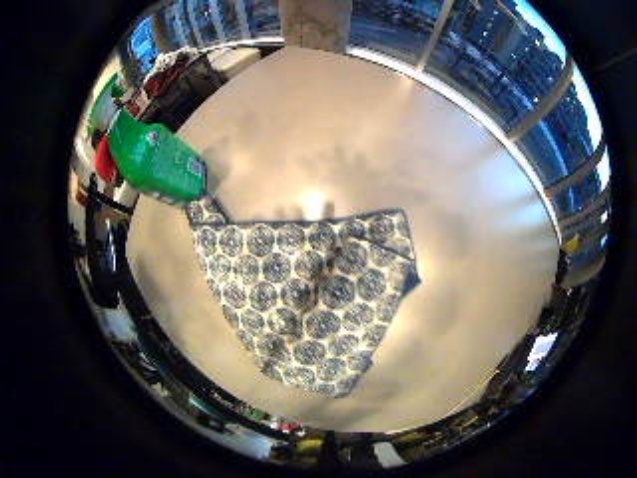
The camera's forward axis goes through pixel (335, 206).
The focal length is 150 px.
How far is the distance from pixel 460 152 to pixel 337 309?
1.304ft

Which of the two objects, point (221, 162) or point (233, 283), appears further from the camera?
point (221, 162)

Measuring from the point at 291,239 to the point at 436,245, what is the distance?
0.748 ft

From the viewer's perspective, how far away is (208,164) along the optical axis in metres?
0.228

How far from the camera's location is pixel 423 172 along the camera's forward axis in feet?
0.831

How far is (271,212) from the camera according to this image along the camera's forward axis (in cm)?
21.2

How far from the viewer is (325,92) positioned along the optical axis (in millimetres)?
300

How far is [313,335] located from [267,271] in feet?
0.309

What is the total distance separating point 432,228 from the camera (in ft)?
0.729

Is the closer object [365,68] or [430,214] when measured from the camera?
[430,214]

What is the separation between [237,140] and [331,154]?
191 millimetres

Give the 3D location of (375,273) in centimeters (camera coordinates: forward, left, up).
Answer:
(16.4, -4.3, -8.8)

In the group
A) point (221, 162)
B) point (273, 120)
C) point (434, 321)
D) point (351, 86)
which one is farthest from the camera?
point (351, 86)

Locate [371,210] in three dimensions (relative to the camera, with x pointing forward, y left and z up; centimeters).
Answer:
(22.4, -4.9, -1.6)

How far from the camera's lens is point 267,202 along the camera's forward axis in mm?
217

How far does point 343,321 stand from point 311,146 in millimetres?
262

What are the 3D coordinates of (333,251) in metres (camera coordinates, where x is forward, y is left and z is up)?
(0.201, 0.007, -0.072)

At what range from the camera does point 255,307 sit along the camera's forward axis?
0.146 metres

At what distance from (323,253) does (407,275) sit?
0.116 metres

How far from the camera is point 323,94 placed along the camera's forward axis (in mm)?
297

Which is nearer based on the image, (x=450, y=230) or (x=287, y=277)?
(x=287, y=277)

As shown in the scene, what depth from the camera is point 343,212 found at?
0.724ft

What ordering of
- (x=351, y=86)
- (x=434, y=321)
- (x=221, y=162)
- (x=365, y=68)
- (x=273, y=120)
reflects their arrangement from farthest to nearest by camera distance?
1. (x=365, y=68)
2. (x=351, y=86)
3. (x=273, y=120)
4. (x=221, y=162)
5. (x=434, y=321)
